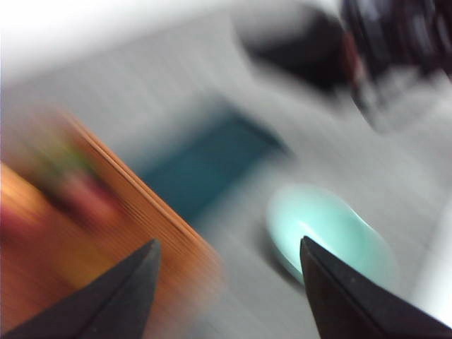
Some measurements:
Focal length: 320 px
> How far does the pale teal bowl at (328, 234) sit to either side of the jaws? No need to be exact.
Maybe 13 cm to the right.
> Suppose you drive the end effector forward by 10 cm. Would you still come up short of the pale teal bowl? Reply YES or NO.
YES
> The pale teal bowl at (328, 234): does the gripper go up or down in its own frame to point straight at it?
The gripper should go down.
